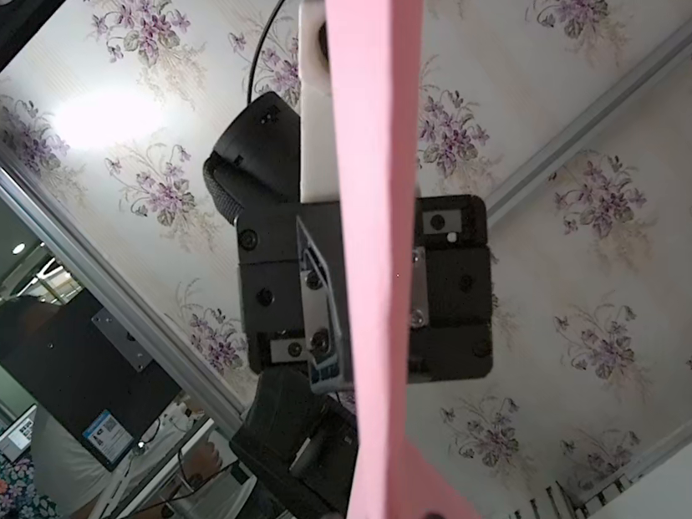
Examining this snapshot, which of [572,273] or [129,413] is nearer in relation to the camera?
[572,273]

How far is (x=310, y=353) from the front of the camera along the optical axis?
215 millimetres

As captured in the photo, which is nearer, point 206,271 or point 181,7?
point 181,7

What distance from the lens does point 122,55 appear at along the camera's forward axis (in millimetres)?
733

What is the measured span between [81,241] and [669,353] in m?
0.844

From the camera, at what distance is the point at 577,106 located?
72.5 centimetres

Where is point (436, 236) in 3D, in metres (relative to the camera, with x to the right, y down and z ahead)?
(0.037, -0.009, 0.225)

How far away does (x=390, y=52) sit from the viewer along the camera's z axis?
0.063m

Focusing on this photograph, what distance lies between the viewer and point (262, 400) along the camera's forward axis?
0.468 metres

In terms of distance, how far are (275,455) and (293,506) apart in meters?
0.050

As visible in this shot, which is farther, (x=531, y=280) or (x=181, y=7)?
(x=531, y=280)

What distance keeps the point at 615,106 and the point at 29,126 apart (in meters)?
0.771

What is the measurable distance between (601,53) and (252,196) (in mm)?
605

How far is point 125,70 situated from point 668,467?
0.858 m

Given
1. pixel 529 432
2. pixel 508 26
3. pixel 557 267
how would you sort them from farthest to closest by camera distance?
pixel 529 432 > pixel 557 267 > pixel 508 26

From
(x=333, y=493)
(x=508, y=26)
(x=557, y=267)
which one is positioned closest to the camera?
(x=333, y=493)

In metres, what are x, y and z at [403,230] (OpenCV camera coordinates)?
(0.008, -0.004, 0.071)

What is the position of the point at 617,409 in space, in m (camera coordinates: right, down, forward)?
(0.403, 0.205, 0.826)

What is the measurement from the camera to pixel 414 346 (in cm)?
21.6

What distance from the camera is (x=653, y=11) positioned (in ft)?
2.251

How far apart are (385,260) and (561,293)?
780 mm

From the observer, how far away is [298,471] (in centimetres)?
51.0

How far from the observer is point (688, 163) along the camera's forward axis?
0.731 meters
